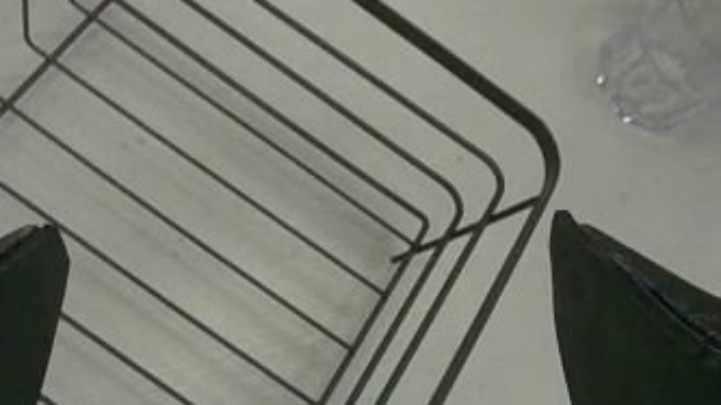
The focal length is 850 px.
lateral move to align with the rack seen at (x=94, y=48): Left 0.115 m
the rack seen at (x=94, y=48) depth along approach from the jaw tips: 0.238 m
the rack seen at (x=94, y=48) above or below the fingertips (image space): Above
